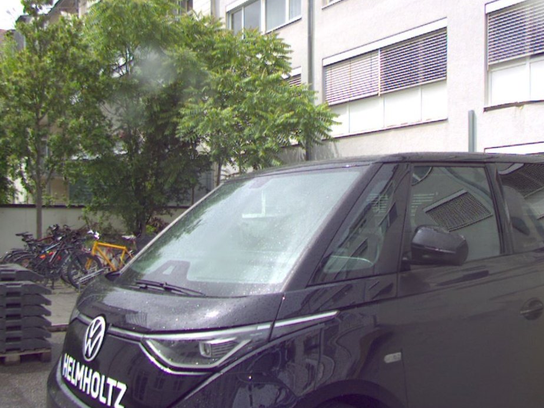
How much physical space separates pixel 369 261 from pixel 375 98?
13.9 m

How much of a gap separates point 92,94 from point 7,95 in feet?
6.79

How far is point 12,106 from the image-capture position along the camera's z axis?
1306 centimetres

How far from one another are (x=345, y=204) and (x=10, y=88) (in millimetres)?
11709

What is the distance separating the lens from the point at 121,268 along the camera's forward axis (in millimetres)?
3721

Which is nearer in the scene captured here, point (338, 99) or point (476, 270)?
point (476, 270)

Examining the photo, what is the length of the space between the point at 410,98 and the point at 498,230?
483 inches

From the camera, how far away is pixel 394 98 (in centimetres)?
1556

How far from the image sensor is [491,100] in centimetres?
1340

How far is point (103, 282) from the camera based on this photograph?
349 centimetres

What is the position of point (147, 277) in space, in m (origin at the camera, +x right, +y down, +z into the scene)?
(-0.68, 0.39, 3.15)

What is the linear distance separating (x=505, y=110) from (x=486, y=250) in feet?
34.2

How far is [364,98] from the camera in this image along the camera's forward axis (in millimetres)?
16382

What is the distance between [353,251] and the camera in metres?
3.12

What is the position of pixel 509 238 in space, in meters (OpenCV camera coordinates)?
(1.25, 0.18, 3.21)

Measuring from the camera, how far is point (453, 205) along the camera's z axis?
3781 millimetres

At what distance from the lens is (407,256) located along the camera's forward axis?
2810 millimetres

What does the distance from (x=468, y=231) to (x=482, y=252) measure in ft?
1.97

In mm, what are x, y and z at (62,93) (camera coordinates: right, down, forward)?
(-5734, -2911, 15661)
